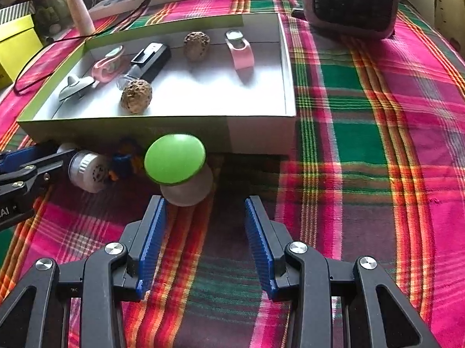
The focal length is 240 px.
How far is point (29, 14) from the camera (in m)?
0.392
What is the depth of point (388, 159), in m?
0.127
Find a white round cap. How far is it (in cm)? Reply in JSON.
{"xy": [88, 171], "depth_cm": 14.2}
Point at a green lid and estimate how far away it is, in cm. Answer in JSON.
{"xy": [175, 157], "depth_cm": 12.6}
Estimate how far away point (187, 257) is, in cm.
12.0
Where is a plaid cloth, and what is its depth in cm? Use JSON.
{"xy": [399, 169], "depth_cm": 11.9}
